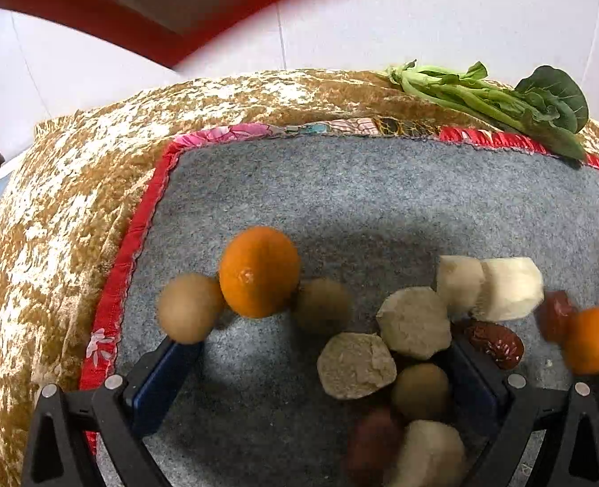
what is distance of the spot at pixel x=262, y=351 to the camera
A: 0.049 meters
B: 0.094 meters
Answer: B
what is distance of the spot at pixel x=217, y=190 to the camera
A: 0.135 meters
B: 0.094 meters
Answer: A
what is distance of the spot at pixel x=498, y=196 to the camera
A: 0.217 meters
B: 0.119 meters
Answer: B
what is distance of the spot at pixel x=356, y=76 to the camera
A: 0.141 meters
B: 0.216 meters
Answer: B
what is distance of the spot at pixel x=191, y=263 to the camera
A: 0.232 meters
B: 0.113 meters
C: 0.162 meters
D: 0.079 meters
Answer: B
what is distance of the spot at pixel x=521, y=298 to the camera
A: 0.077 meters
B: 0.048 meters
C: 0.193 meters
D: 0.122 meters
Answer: A
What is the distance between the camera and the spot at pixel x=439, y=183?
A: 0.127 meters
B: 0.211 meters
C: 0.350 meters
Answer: A
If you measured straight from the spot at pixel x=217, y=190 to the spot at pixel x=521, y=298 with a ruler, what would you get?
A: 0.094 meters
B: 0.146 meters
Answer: B
